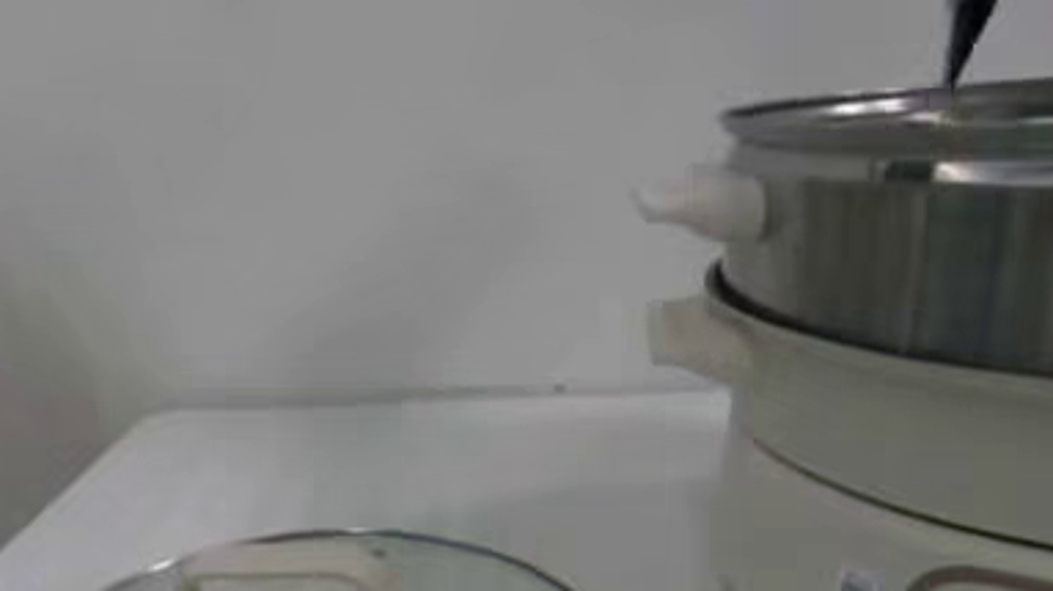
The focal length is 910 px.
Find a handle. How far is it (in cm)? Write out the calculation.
Position in the image: (716, 202)
Opposite edges: (655, 184), (766, 217)
Span in pixels = sqrt((766 - 655)**2 + (217 - 184)**2) = 116 px
Real span ~ 4.6 cm
Distance from the camera = focal length * real span / span in pixels = 910 * 4.6 / 116 = 36.1 cm
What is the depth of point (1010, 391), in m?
0.27
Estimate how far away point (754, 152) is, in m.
0.34
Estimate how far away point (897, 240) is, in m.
0.28
